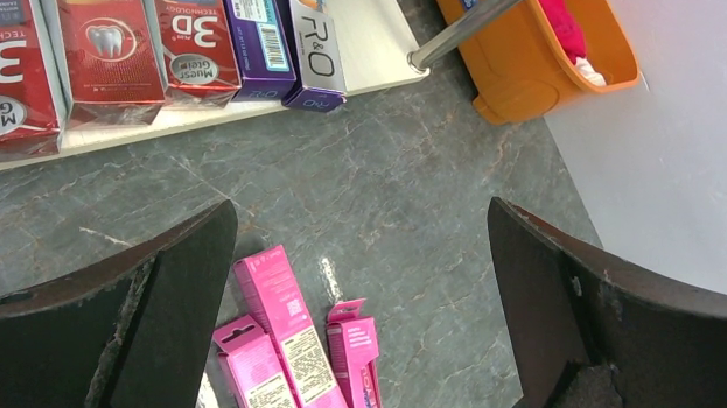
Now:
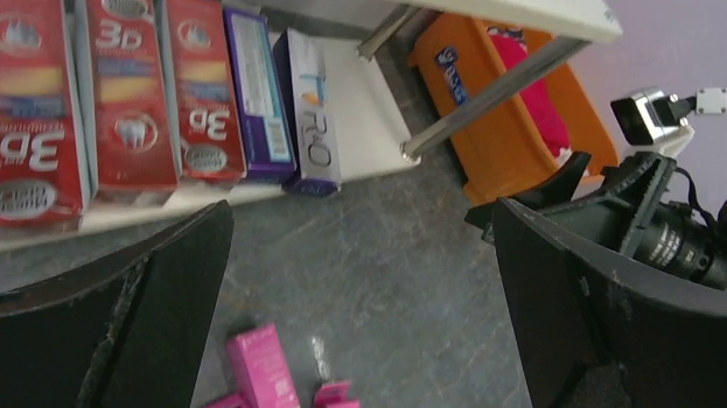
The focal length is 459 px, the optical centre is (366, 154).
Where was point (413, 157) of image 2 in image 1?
[421, 69]
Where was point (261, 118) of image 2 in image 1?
[254, 23]
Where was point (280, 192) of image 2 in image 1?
[280, 107]
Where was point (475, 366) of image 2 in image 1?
[487, 280]
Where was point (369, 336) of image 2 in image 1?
[380, 254]
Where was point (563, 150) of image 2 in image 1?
[579, 60]
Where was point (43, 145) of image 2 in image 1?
[3, 54]
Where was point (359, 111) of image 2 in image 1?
[362, 18]
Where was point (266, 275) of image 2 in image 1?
[271, 196]
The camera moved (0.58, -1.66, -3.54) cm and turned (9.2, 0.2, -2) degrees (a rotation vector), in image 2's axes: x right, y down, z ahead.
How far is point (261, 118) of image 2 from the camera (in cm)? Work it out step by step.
Same point in image 1: (254, 23)
Lens distortion: small
Corrected for the turn = (254, 23) rotated by (-9.2, -0.2, 2) degrees = (259, 96)
Parallax in y = 96 − 118 = -22 px
Pixels from centre = 96 − 154 = -58 px
Depth = (focal length × move down − pixels from centre × move ahead) ÷ parallax = (459 × (-1.66) − (-58) × (-3.54)) ÷ (-22) = (-761.94 − 205.32) ÷ (-22) = -967.26 ÷ (-22) = 44.0 cm
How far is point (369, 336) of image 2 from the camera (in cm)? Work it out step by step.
Same point in image 1: (380, 254)
Lens distortion: small
Corrected for the turn = (380, 254) rotated by (-9.2, -0.2, 2) degrees = (374, 335)
Parallax in x = 374 − 369 = 5 px, too small to triangulate
Depth by eye ≈ 51.9 cm
